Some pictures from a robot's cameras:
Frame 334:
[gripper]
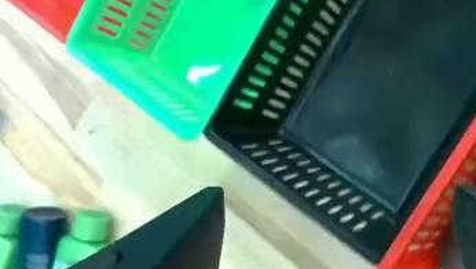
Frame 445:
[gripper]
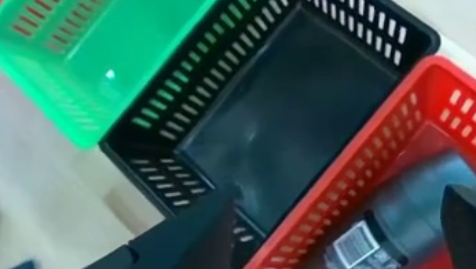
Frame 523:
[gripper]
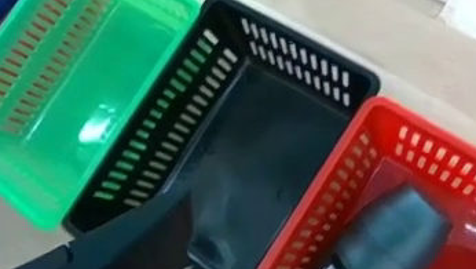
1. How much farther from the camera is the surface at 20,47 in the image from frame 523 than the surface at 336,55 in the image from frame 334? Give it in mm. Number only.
63
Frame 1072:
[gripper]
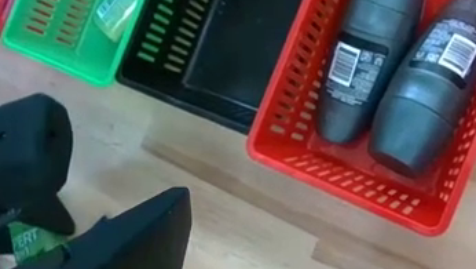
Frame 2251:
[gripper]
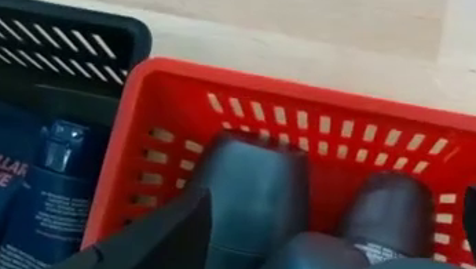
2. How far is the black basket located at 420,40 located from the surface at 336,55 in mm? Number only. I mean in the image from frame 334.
48
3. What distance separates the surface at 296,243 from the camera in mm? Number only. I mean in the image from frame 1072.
290
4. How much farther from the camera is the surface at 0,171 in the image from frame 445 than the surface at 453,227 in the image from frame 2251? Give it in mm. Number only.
210
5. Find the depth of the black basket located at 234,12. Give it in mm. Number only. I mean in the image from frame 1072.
333
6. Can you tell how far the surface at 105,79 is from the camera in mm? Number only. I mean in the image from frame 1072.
303
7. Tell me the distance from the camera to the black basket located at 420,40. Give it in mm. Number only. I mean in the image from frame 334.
229
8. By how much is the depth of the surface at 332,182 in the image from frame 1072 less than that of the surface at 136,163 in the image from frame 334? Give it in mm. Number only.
92
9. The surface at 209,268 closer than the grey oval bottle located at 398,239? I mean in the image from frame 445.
yes
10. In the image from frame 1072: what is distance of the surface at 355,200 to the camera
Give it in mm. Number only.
219
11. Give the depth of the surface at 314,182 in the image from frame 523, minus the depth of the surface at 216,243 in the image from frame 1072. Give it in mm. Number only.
-105
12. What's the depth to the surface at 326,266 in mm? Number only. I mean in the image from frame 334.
247
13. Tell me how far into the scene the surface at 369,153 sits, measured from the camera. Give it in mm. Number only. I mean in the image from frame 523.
245
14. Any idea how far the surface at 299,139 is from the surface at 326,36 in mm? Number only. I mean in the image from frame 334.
61
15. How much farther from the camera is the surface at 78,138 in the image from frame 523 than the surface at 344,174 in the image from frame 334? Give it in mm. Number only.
91
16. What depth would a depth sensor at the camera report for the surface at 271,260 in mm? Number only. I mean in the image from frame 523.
210
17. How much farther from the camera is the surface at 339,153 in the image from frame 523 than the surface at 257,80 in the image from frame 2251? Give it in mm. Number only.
84
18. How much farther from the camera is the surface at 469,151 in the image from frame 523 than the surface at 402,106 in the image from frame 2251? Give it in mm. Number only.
77
